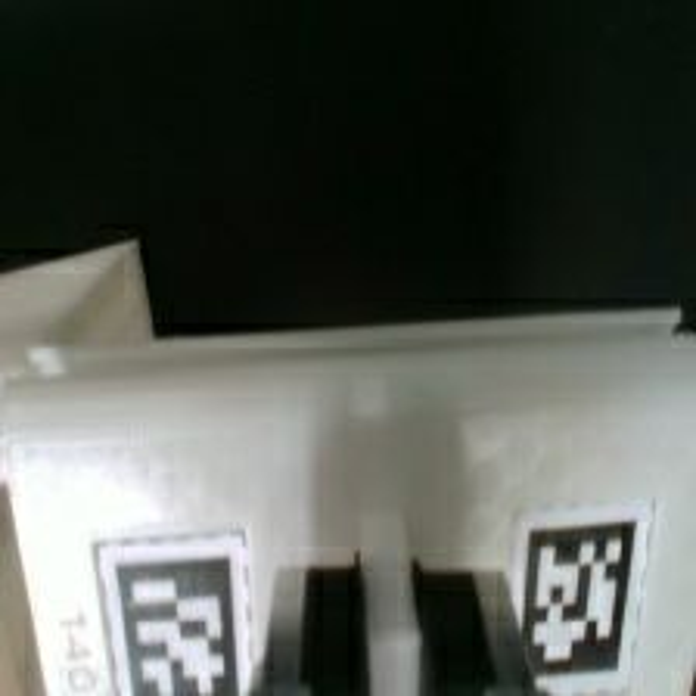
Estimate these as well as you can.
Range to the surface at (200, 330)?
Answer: 14.7 cm
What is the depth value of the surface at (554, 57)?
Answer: 13.6 cm
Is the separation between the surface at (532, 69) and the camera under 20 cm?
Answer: yes
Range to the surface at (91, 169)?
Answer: 13.7 cm
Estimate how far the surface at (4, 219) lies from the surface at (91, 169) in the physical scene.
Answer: 2.7 cm
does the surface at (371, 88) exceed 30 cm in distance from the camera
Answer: no
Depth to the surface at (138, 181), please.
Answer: 13.8 cm
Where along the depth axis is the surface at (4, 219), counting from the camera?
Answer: 13.8 cm
